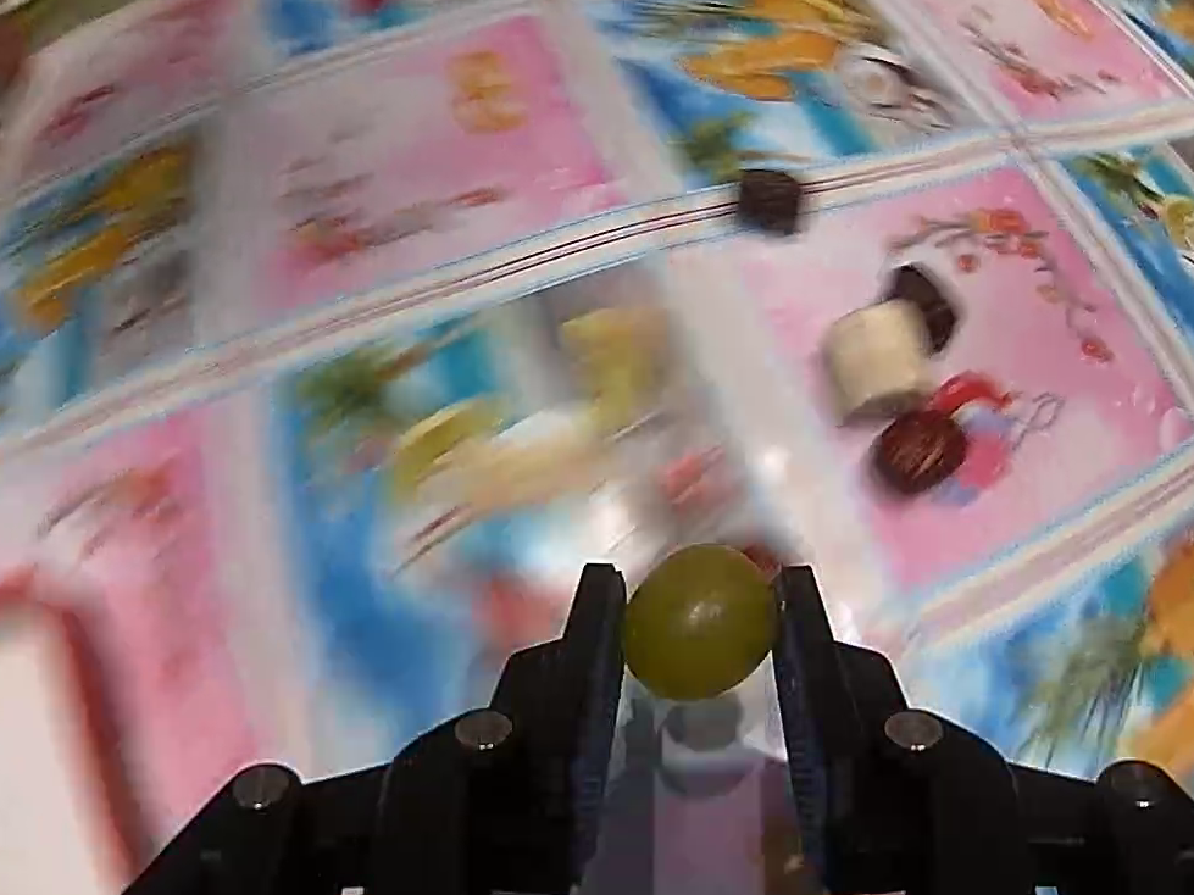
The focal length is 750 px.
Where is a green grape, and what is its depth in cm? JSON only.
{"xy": [703, 610], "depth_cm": 10.9}
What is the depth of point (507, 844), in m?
0.065
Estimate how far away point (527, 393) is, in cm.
20.7
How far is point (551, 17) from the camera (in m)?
0.290
